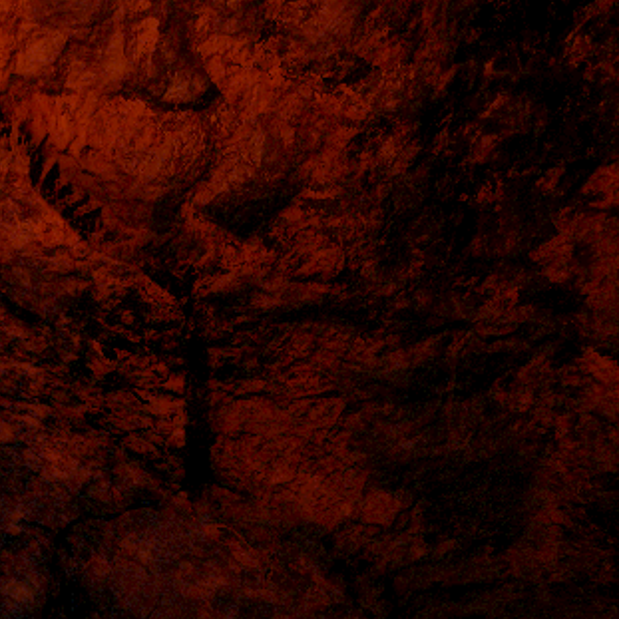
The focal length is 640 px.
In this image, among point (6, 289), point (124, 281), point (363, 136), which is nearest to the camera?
point (363, 136)

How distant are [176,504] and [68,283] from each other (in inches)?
26.8

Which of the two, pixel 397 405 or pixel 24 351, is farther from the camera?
pixel 24 351

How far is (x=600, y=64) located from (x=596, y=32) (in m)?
0.05

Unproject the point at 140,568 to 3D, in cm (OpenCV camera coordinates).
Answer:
(-52, 79, 180)

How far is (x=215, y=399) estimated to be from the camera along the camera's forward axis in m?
1.57

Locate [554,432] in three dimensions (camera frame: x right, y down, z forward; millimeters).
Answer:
(532, 281, 1435)

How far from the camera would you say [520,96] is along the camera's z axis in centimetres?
139

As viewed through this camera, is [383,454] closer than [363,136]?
No

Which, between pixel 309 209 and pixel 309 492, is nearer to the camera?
pixel 309 209

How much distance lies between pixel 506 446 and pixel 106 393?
102 centimetres

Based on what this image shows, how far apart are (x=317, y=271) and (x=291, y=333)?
151mm

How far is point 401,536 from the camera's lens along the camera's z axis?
1.53m

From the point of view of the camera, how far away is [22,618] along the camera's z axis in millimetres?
1996

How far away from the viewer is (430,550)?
4.98 ft

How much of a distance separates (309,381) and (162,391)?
0.39m

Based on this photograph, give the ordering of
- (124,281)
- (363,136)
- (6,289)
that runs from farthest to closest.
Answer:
1. (6,289)
2. (124,281)
3. (363,136)

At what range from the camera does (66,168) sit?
1467 millimetres

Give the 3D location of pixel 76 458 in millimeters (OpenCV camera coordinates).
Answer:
(-708, 453, 1825)

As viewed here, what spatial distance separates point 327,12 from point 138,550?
1.46 m

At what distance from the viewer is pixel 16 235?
1517mm

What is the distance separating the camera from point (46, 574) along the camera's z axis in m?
1.97

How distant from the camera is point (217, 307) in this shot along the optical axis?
150 cm
